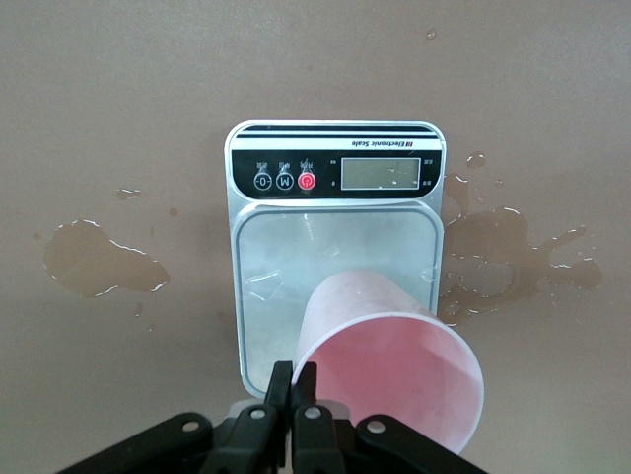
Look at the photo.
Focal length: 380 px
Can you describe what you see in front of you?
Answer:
An electronic scale sits on a brownish surface, appearing upside down from my view, with puddles of clear liquid on both sides. My black gripper is at the bottom of the view, and a pink cup is tilted beside its fingers, overlapping the scale.
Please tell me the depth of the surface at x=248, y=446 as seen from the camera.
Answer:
9.7 cm
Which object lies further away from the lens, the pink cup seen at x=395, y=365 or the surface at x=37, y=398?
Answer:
the surface at x=37, y=398
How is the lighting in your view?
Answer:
Soft and a bit dim.
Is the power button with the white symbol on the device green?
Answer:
No, that button is red.
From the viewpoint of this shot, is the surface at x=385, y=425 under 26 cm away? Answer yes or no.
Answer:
yes
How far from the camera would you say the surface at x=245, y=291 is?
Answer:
26.2 cm
